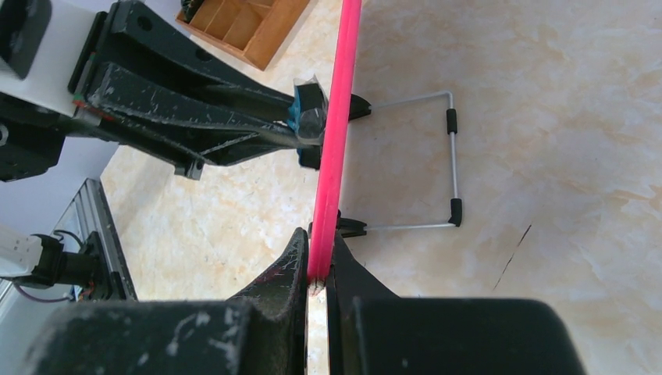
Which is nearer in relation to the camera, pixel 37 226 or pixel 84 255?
pixel 84 255

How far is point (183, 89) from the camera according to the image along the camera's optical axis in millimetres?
204

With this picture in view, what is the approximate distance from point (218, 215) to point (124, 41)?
385 millimetres

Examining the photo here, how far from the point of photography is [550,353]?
0.03 meters

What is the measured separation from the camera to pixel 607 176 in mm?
271

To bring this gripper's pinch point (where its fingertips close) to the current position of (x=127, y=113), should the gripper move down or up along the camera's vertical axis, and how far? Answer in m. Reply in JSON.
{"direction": "up", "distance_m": 0.060}

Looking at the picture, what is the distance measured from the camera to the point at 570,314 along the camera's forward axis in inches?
10.17

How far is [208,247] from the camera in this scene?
52.3 cm

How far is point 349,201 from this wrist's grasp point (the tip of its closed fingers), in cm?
25.6

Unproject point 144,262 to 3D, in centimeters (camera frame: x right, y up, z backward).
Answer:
(-34.4, -13.3, -61.6)

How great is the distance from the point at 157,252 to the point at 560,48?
0.65 m

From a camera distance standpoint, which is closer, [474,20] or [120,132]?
[120,132]

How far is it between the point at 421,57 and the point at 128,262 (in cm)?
63.4

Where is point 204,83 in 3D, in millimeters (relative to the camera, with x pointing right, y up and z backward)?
(-76, 64, -203)

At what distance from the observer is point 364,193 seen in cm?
39.5

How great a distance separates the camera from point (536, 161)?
304 millimetres

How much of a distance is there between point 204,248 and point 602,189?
1.640 ft

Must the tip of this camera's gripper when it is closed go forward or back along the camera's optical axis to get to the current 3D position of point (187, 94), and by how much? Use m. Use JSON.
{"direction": "forward", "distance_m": 0.058}

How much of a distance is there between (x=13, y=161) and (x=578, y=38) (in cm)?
49.2

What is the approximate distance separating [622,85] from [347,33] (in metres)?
0.31

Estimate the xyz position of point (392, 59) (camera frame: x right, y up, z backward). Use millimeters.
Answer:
(78, 167, -432)

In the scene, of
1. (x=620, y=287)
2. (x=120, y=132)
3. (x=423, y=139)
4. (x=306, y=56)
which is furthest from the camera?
(x=306, y=56)

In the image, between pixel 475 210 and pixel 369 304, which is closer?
pixel 369 304

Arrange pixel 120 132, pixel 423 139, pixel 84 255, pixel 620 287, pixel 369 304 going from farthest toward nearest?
pixel 84 255
pixel 423 139
pixel 620 287
pixel 120 132
pixel 369 304

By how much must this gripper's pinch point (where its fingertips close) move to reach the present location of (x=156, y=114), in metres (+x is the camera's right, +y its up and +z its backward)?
(-0.089, 0.060, -0.029)

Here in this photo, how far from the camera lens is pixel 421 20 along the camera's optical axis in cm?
42.5

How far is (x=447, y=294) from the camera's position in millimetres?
312
